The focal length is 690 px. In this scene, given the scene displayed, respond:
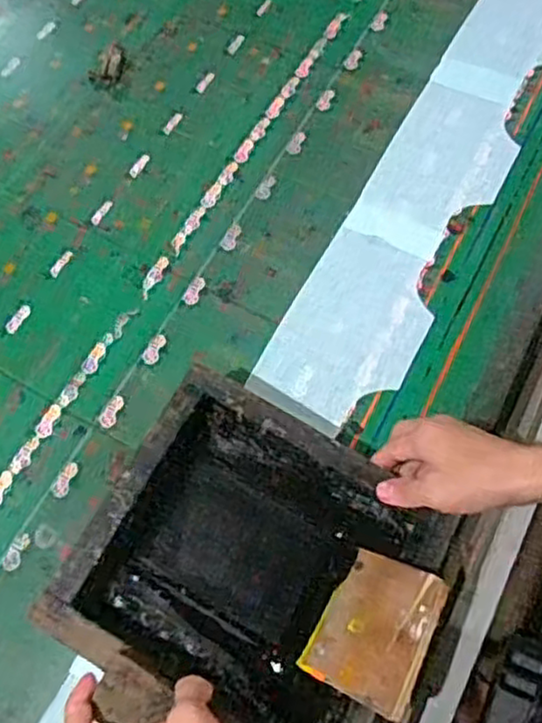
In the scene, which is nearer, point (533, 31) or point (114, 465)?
point (114, 465)

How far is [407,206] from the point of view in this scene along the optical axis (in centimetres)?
75.6

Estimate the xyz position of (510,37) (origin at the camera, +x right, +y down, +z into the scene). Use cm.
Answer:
(29.9, -40.5, 83.6)

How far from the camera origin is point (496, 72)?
0.819 metres

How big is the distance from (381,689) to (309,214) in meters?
0.473

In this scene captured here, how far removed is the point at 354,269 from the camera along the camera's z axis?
72.5cm

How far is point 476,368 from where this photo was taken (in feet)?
2.275

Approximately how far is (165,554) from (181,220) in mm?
364

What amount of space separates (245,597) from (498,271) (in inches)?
16.30

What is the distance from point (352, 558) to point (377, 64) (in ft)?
1.963

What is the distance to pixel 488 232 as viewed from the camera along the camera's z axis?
2.425 feet

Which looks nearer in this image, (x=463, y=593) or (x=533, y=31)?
(x=463, y=593)

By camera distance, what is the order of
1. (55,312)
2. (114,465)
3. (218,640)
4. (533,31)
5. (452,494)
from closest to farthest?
(452,494) → (218,640) → (114,465) → (55,312) → (533,31)

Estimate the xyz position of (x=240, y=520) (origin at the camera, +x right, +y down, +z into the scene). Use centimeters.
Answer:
(-2.6, 13.9, 61.8)

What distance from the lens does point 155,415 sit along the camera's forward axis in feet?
2.260

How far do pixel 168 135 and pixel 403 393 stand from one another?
0.429 metres

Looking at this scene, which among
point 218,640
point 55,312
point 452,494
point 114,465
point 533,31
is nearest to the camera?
point 452,494

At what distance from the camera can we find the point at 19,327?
740 mm

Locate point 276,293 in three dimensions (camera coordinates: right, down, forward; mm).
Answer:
(6, -72, 734)

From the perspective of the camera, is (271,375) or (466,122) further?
(466,122)

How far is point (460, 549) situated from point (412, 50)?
609mm

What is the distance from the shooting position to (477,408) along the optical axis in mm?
684

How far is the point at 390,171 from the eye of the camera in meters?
0.773
